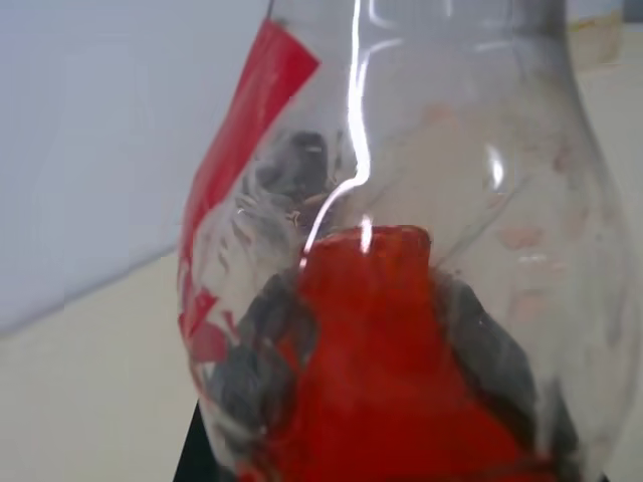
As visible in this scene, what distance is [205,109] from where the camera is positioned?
44.9 centimetres

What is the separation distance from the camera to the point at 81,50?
385mm

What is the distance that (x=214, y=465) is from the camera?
78mm

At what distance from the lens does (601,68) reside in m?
0.463

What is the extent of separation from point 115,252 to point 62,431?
222mm

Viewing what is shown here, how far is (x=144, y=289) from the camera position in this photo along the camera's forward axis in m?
0.430

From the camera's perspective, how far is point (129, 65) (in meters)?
0.407

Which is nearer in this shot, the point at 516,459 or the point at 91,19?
the point at 516,459

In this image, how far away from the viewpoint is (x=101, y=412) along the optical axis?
0.296m

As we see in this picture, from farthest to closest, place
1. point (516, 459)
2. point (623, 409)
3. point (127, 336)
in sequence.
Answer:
1. point (127, 336)
2. point (623, 409)
3. point (516, 459)

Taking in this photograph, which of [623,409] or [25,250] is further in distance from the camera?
[25,250]

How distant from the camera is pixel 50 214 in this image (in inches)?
16.72

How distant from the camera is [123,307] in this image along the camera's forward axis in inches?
16.29

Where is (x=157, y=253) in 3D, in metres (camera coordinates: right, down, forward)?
(-0.201, 0.013, 0.485)

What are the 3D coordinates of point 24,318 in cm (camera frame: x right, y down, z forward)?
(-34.0, 8.7, 44.8)

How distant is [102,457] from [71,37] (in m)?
0.375

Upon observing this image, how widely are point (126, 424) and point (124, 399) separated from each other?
1.07 inches

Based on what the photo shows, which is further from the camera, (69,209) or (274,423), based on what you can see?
(69,209)

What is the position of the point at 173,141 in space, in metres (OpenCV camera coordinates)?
(-0.168, -0.116, 0.449)

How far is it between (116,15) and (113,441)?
0.386 m

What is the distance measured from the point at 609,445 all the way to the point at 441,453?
0.529 ft

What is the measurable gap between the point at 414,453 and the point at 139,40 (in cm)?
45.5

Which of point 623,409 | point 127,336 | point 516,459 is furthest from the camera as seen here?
point 127,336
